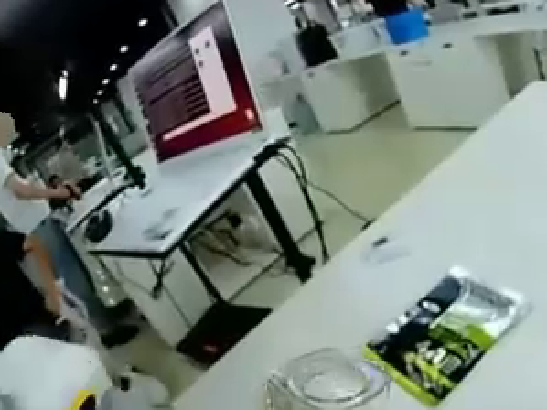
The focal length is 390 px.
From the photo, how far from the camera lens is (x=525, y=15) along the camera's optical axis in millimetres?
2447

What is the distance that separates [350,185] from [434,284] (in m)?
2.281

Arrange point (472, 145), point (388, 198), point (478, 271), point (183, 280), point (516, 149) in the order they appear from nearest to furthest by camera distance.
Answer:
1. point (478, 271)
2. point (516, 149)
3. point (472, 145)
4. point (183, 280)
5. point (388, 198)

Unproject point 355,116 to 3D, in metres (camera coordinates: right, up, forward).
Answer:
(0.798, 0.905, 3.761)

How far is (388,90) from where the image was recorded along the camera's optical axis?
3838 millimetres

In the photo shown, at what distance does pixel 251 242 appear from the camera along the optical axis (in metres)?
2.287

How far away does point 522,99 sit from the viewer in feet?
2.682

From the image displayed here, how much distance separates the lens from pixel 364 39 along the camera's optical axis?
3169 mm

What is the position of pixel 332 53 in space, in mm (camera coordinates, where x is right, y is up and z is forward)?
(512, 1460, 3490)

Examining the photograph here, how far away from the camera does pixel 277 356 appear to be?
43.7 centimetres

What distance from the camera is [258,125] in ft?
1.887

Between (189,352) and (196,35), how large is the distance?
4.956ft

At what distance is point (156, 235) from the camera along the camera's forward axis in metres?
0.487

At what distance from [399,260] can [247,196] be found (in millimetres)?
1700

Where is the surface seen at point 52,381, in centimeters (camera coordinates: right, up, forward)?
(-10.5, -7.4, 14.3)

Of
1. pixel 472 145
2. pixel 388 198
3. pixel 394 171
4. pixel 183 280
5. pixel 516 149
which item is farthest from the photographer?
pixel 394 171

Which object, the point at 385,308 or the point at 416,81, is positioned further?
the point at 416,81

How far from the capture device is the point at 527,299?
330mm

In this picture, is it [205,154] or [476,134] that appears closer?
[205,154]

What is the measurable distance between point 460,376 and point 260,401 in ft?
0.702

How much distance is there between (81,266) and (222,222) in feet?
3.185

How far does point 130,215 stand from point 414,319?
50.0cm

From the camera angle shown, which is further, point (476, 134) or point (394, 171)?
point (394, 171)
